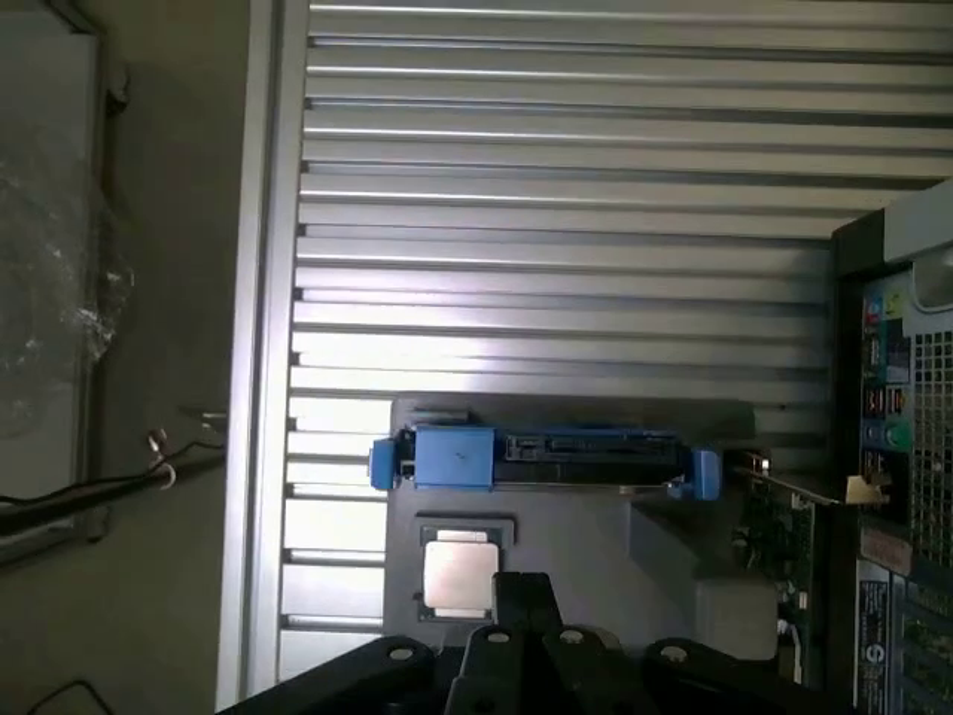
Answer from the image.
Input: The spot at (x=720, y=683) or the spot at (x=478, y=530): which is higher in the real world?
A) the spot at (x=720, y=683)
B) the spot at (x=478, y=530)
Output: A
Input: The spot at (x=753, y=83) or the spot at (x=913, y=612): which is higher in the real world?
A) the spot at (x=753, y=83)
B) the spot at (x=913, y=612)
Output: B
